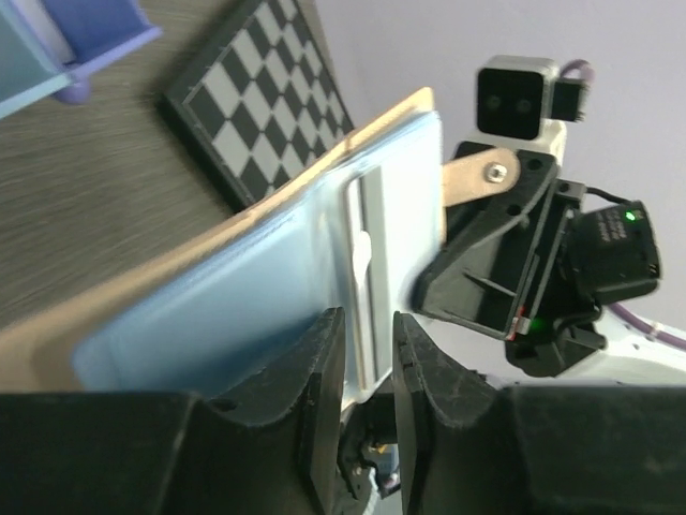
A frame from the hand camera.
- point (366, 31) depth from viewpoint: 27.4 inches
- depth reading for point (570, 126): 26.1 inches
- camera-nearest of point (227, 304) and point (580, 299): point (227, 304)
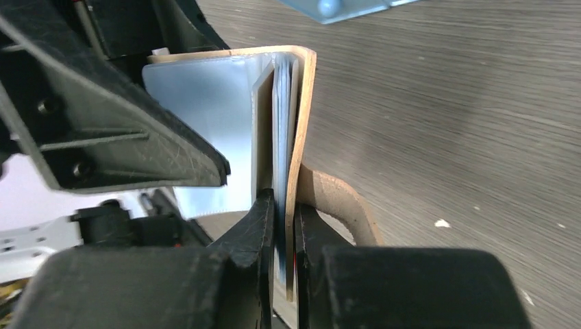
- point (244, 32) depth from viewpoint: 15.5 inches
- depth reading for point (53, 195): 24.8 inches
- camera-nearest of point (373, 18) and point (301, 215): point (301, 215)
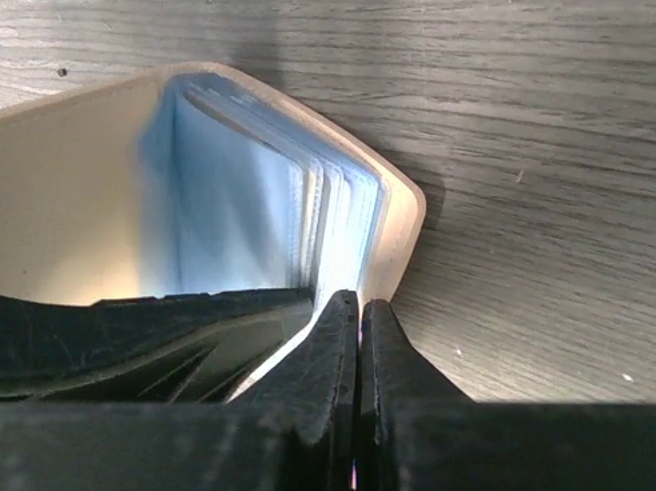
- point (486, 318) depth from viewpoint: 5.7 inches
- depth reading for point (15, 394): 3.6 inches
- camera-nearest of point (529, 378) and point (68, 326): point (68, 326)
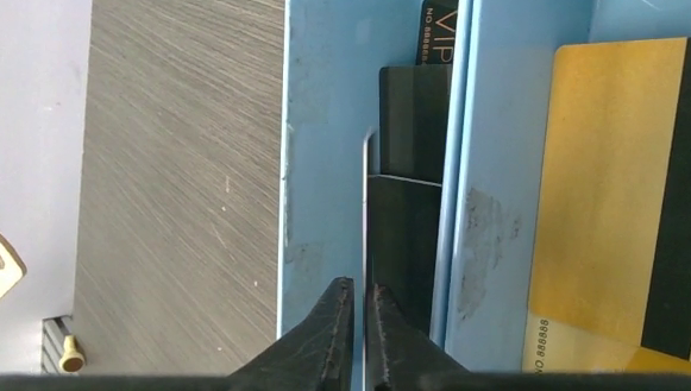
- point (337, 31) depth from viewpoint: 7.4 inches
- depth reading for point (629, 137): 5.5 inches
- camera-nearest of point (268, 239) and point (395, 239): point (395, 239)
